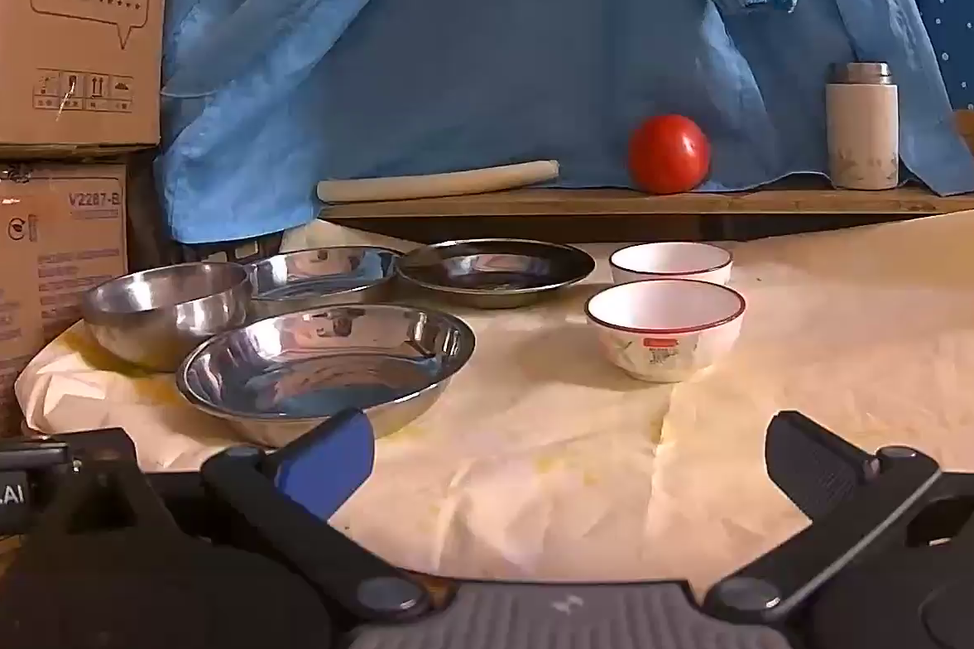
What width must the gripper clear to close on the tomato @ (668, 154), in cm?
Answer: 6.7 cm
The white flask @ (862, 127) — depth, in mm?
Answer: 448 mm
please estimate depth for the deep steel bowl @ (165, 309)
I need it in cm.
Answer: 33.5 cm
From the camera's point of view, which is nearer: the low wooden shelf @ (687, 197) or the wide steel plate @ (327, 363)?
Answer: the wide steel plate
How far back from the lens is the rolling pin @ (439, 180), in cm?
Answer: 56.3 cm
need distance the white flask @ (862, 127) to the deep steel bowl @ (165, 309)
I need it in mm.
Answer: 523 mm
